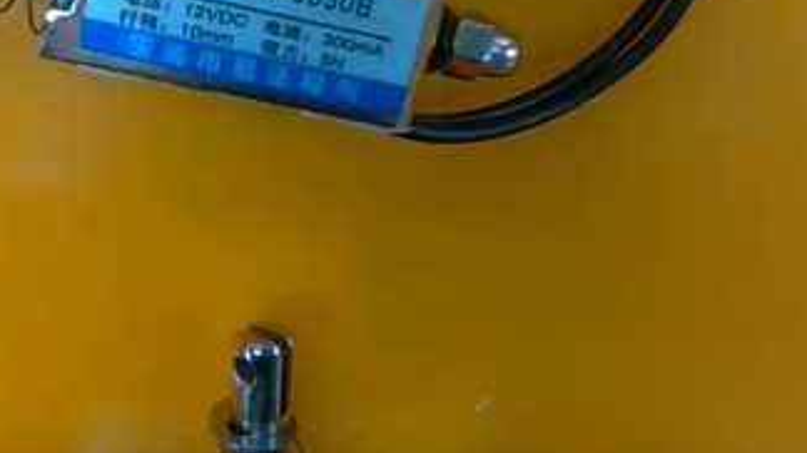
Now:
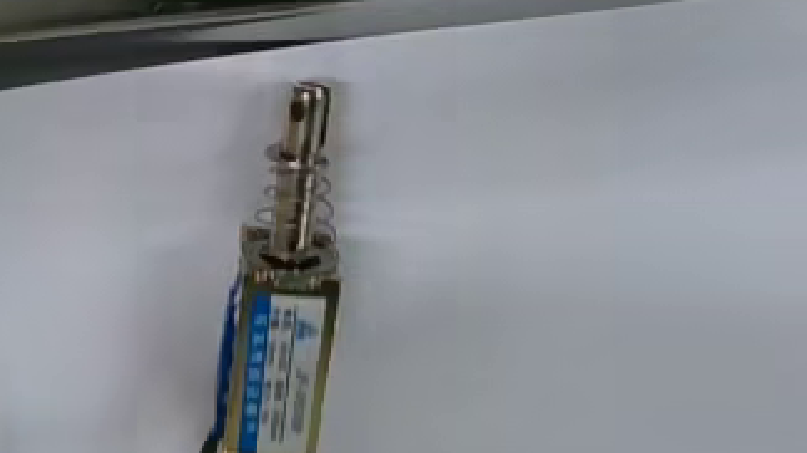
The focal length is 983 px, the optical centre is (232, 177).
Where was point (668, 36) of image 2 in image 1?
out of view
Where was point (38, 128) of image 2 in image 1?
out of view
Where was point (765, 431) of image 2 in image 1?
out of view
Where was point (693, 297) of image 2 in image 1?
out of view
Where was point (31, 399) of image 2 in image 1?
out of view
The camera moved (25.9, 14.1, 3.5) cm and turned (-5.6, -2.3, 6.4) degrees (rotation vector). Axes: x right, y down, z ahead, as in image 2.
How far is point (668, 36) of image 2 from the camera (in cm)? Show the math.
In image 1: out of view, so can't triangulate
Depth by eye ≈ 13.1 cm
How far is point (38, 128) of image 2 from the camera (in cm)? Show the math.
In image 1: out of view, so can't triangulate
Depth by eye ≈ 13.2 cm
